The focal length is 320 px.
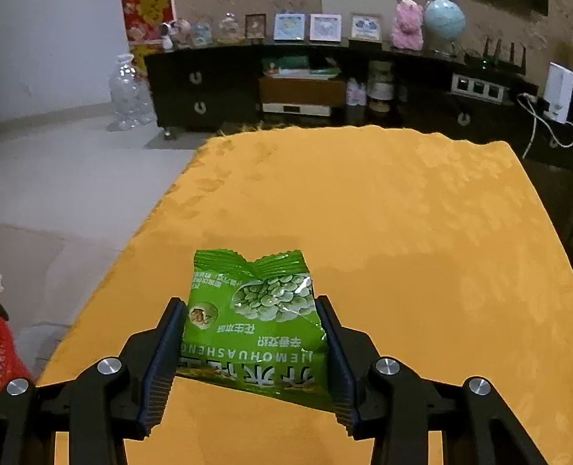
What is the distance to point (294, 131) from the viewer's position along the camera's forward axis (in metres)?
0.523

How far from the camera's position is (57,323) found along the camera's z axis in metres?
0.660

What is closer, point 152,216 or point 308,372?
point 308,372

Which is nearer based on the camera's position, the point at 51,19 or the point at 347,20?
the point at 347,20

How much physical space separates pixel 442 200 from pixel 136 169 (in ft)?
3.993

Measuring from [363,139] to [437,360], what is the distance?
15.02 inches

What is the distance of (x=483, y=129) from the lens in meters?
1.058

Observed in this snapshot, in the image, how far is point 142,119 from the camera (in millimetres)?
1638

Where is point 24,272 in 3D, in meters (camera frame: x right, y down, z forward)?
(-0.852, 0.138, 0.794)

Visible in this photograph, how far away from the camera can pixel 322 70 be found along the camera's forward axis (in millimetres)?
1207

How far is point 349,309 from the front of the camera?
26.2 centimetres

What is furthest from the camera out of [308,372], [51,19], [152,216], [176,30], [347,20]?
[51,19]

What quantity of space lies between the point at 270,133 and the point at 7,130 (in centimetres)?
307.9

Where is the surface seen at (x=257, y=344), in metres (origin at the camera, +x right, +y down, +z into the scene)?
(-0.008, 0.035, 0.095)

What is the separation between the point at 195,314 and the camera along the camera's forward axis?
0.347 ft

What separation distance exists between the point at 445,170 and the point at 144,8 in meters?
1.787

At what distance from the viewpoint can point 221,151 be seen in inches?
18.75

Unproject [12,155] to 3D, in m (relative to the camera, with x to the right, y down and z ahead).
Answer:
(-1.851, -0.530, 1.566)

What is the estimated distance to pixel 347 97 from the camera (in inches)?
51.05

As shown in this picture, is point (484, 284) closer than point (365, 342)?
No

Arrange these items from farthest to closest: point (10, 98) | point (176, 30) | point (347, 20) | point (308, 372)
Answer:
1. point (10, 98)
2. point (176, 30)
3. point (347, 20)
4. point (308, 372)

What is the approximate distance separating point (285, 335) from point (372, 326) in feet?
0.570

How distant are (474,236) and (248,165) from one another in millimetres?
308
